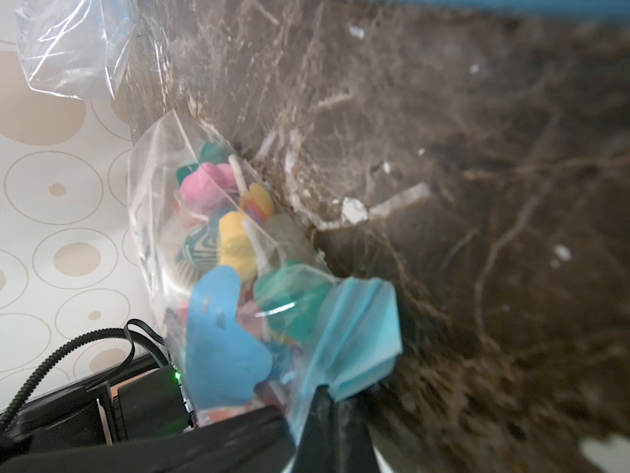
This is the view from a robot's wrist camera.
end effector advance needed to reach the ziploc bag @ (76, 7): 17.3cm
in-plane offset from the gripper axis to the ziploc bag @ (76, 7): 17.2cm left, 12.1cm up
